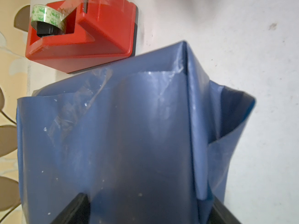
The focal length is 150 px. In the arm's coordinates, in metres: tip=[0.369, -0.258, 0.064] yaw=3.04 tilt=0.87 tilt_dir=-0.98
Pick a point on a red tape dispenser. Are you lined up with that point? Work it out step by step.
Red tape dispenser: pixel (102, 30)
Going straight down, the gripper lands at: (145, 201)
Gap right in the picture ≈ -0.058 m
Gap up in the picture ≈ 0.139 m
Picture right, in the arm's axes = (cos(yaw), sin(yaw)) = (cos(3.04), sin(3.04)) = (-0.995, 0.101)
Picture up, in the arm's axes = (-sin(yaw), cos(yaw)) = (-0.101, -0.995)
Move = gap right × picture right + gap up × picture up = -0.058 × (-0.995, 0.101) + 0.139 × (-0.101, -0.995) = (0.044, -0.144) m
Goal = tip + move = (0.369, -0.258) + (0.044, -0.144) = (0.413, -0.402) m
Distance to move = √(0.044² + (-0.144)²) = 0.151 m
Lined up (within 0.02 m)? 0.151 ≥ 0.02, so no
